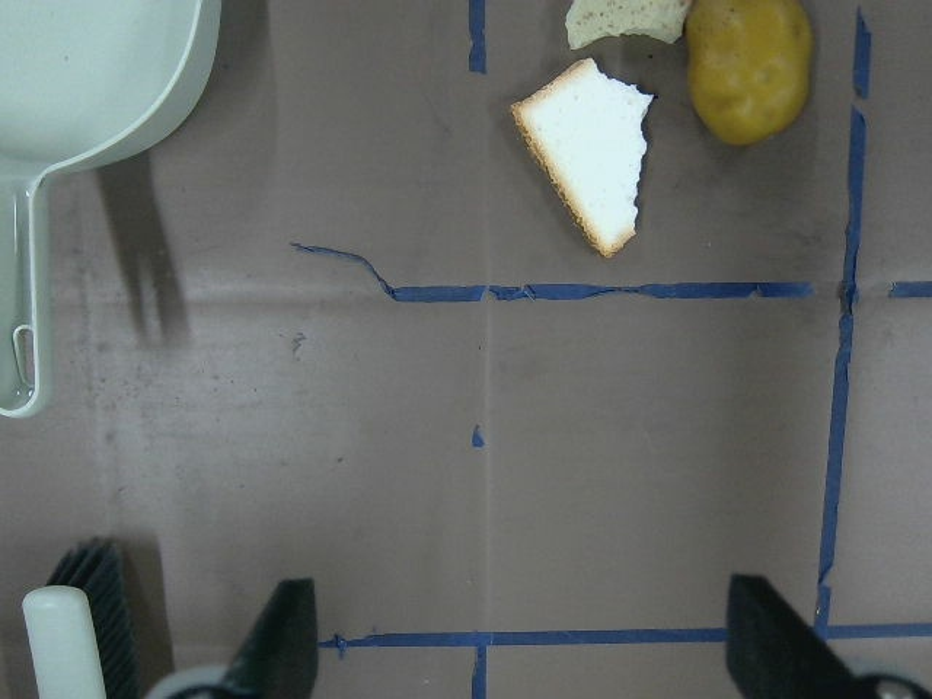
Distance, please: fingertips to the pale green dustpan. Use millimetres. 407 millimeters.
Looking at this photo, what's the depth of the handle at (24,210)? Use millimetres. 359 millimeters.
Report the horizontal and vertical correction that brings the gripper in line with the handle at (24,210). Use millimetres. Left by 249 millimeters, up by 109 millimeters.
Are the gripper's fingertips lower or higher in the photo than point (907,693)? Higher.
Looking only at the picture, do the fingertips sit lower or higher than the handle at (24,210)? Lower.
